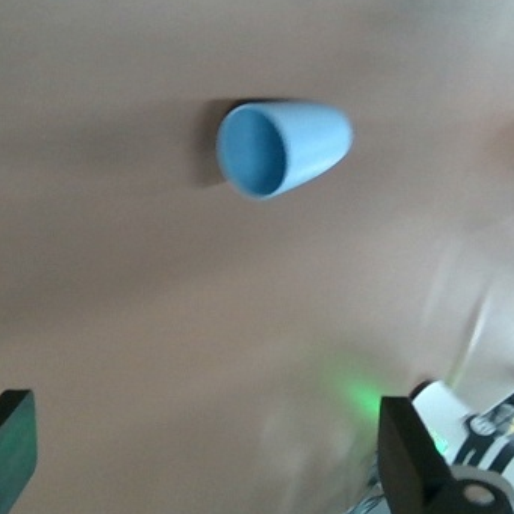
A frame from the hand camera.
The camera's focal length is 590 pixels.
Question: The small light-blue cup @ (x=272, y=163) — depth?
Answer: The small light-blue cup @ (x=272, y=163) sits about 51.8 cm away.

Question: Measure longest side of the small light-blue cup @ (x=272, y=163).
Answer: 11.8 cm end to end.

